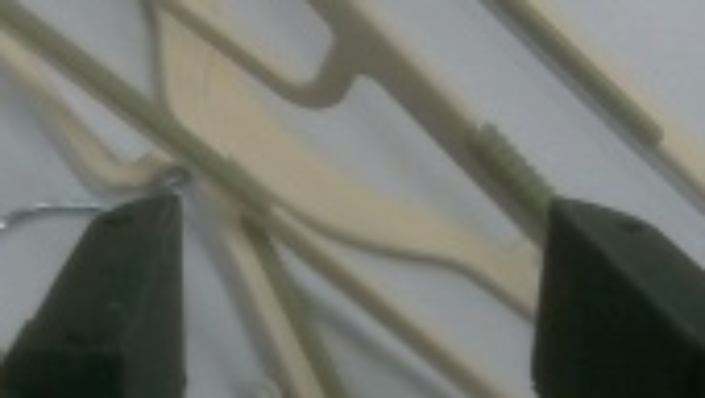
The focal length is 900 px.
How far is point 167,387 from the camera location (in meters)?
0.091

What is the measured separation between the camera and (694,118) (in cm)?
30.3

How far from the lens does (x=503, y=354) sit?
243 mm

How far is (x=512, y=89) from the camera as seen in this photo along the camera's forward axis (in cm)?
28.8

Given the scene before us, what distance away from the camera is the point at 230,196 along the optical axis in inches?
9.52

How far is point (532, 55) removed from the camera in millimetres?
297

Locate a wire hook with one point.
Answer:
(22, 217)

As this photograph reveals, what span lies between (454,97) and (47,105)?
0.118m

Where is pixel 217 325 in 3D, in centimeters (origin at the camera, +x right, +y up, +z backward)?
(-3.4, -3.2, -22.5)

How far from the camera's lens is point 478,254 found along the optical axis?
0.252 meters

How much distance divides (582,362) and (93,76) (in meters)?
0.190

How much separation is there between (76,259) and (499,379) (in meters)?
0.169

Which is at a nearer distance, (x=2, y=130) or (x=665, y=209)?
(x=2, y=130)

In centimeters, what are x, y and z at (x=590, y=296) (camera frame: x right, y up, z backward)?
(2.4, -1.0, -9.3)

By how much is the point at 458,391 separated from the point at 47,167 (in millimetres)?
122

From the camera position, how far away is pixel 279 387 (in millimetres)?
222

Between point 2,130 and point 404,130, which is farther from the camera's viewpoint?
point 404,130

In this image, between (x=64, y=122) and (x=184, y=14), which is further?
(x=184, y=14)
